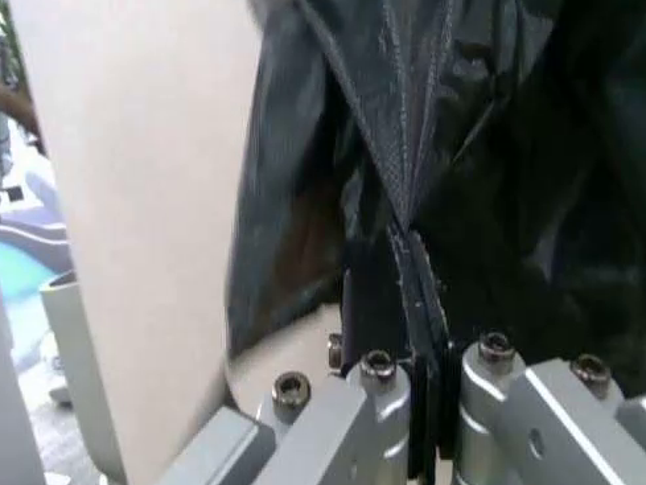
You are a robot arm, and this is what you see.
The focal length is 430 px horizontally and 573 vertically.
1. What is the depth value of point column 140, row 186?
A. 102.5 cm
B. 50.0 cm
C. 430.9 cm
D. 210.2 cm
B
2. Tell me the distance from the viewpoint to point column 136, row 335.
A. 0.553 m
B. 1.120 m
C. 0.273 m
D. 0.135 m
A
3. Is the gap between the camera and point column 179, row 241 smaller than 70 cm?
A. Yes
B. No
A
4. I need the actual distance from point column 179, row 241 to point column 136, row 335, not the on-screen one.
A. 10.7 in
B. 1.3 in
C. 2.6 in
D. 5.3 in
D
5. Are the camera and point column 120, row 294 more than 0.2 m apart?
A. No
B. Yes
B
